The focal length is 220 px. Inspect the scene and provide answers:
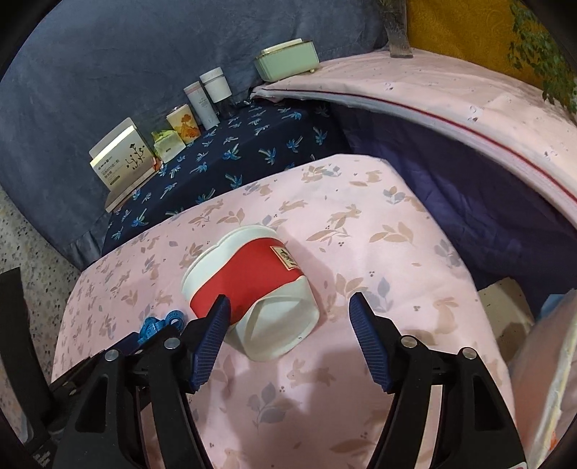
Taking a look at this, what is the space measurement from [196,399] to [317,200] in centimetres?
20.3

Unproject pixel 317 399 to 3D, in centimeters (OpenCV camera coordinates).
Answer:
(1.6, 9.2, 10.7)

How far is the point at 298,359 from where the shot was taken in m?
0.128

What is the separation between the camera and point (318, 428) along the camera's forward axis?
95 millimetres

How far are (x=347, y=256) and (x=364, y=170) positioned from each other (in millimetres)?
116

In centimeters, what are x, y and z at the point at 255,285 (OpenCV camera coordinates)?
(-2.0, 2.5, 12.9)

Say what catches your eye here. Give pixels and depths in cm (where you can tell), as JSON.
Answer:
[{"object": "white-lined bin", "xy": [555, 361]}, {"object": "crushed red-and-white paper cup", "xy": [252, 285], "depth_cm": 12.9}, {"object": "higher pink-covered table", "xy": [451, 97], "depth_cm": 19.5}, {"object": "tape measure", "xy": [159, 325]}]

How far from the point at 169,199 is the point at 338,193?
15.60 inches

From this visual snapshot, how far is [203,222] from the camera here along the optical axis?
0.255 metres

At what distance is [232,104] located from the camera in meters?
0.702

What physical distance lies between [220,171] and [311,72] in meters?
0.458

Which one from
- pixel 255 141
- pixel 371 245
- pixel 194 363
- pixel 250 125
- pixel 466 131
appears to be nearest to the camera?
pixel 194 363

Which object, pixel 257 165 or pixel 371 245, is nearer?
pixel 371 245

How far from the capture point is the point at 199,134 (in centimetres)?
67.3

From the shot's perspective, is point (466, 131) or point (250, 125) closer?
point (466, 131)

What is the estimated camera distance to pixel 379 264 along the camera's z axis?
147mm

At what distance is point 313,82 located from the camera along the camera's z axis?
1.346 ft

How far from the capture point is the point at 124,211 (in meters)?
0.506
